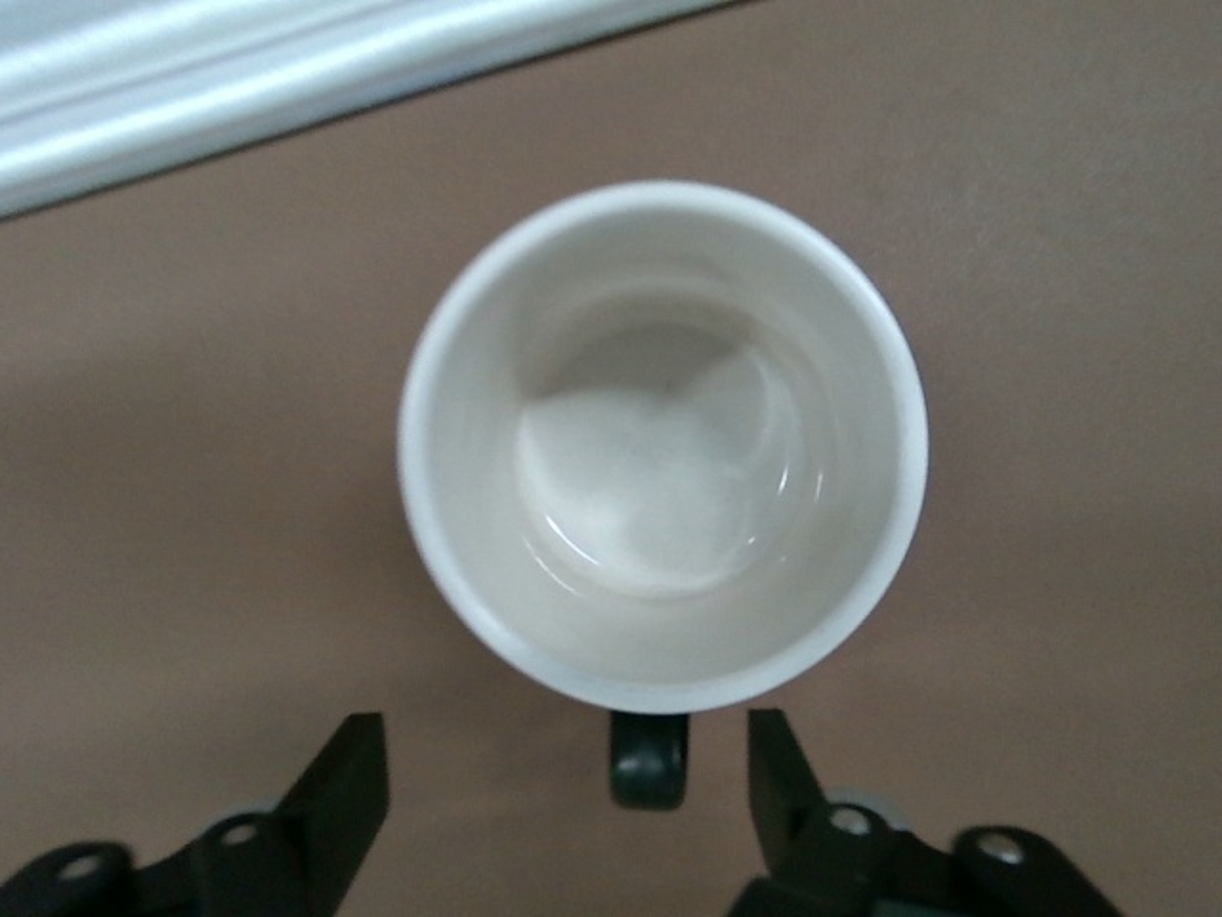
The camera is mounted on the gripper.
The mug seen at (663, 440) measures 11.1cm across.
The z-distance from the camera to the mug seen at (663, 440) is 20.4cm.
